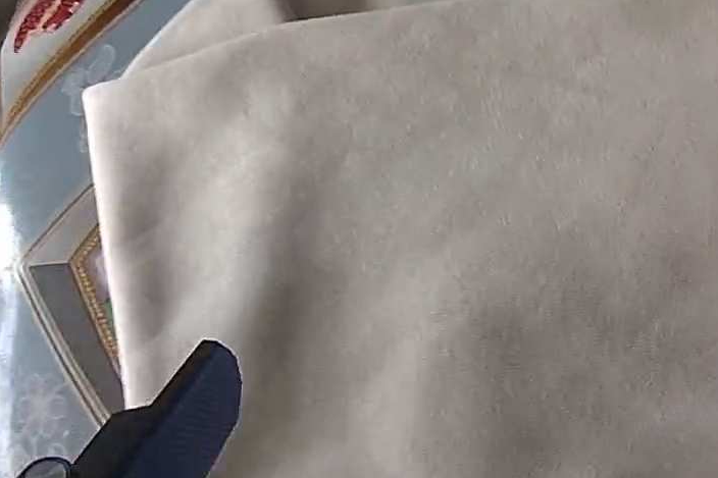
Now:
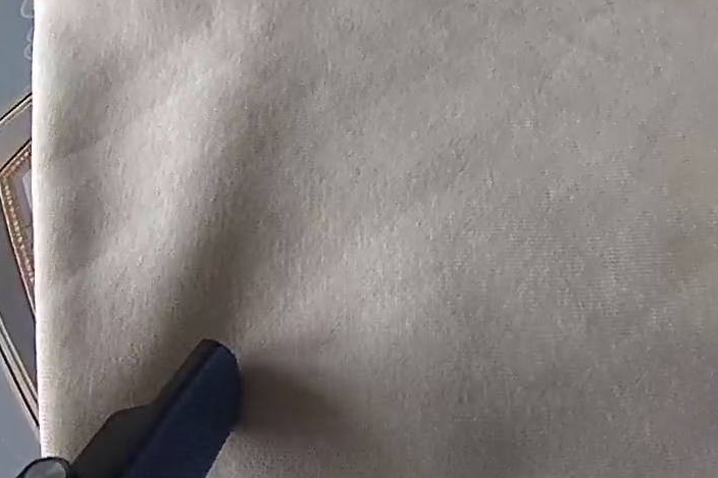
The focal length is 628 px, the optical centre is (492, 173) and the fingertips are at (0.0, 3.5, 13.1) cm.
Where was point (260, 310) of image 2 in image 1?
[317, 350]
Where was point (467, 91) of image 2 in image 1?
[478, 144]
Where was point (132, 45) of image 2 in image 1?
[180, 135]
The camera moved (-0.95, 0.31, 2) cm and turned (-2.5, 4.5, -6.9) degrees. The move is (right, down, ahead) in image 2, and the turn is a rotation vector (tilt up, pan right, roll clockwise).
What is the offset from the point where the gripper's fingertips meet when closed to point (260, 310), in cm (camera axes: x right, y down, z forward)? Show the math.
Match in image 1: (317, 350)
Lens distortion: too large to triangulate
Depth by eye ≈ 11.5 cm
Right of the camera ≈ -4.5 cm
Down from the camera ≈ 2.7 cm
From the fingertips = (right, down, depth) - fingertips = (-4.5, 2.7, 11.5) - (0.0, 3.5, 13.1) = (-4.5, -0.8, -1.6) cm
Would the fingertips close on that exact spot? maybe
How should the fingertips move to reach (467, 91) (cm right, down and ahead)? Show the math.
Match in image 1: (478, 144)
Lens distortion: small
With the camera's turn undone = (478, 144) rotated by (2.5, -4.5, 6.9) degrees = (434, 112)
Parallax in x = 434 - 467 = -33 px
Pixels from centre = 434 - 492 = -58 px
Depth = (focal length * move right - pixels from centre * move ahead) / parallax = (628 * (-0.95) - (-58) * 2) / (-33) = (-596.6 - (-116)) / (-33) = -480.6 / (-33) = 14.6 cm
Right of the camera = (x - centre x) * depth / focal length = (467 - 492) * 14.6 / 628 = -0.6 cm
Down from the camera = (y - centre y) * depth / focal length = (91 - 173) * 14.6 / 628 = -1.9 cm
From the fingertips = (right, down, depth) - fingertips = (-0.6, -1.9, 14.6) - (0.0, 3.5, 13.1) = (-0.6, -5.4, 1.5) cm
Would the fingertips close on that exact spot? no
